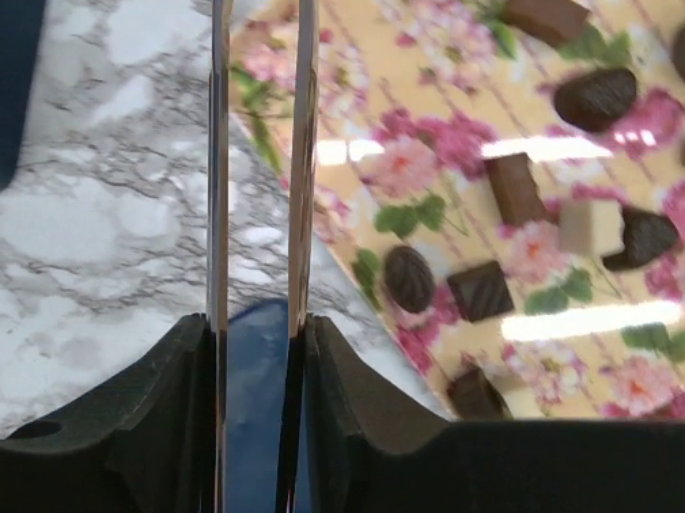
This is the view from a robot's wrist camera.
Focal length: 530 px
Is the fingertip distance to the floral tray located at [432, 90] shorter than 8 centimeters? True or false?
False.

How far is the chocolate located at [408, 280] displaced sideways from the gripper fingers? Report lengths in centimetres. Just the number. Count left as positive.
-7

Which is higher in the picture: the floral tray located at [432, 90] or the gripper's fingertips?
The floral tray located at [432, 90].

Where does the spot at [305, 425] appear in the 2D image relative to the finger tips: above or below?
Below.

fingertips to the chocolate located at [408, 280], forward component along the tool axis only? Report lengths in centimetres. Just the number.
8

